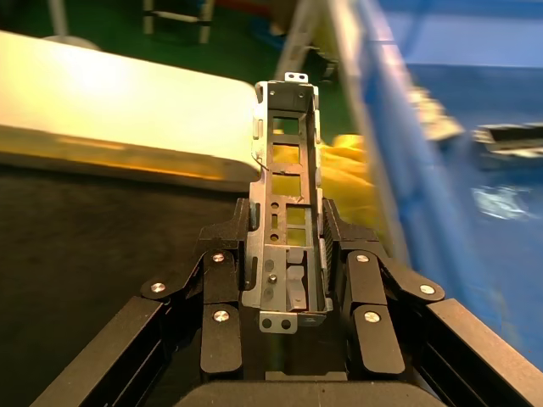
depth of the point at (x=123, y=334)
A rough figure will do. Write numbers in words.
eighty-one millimetres

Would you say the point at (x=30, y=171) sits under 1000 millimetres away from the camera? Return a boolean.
true

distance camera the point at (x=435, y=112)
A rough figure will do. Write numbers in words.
three hundred twenty-six millimetres

